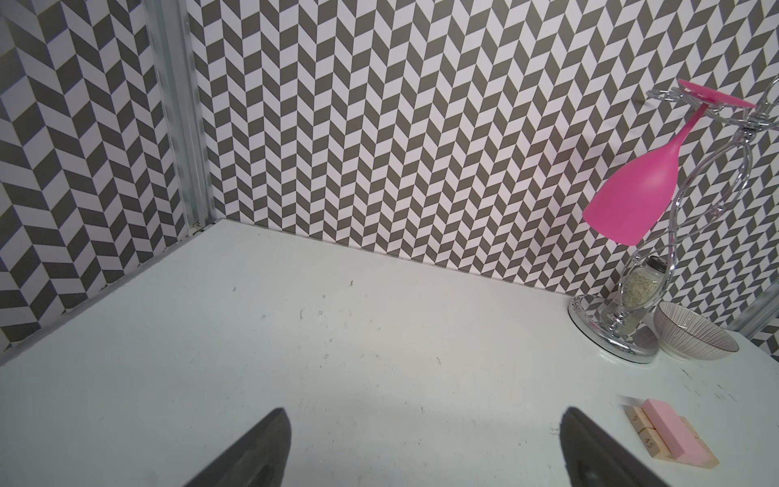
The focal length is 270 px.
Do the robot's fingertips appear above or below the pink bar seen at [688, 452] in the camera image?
above
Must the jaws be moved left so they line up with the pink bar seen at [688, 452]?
nope
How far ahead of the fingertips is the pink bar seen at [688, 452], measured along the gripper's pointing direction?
11.0 centimetres
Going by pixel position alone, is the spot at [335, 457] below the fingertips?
yep
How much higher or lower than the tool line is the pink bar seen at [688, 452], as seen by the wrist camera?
down by 20.7 centimetres
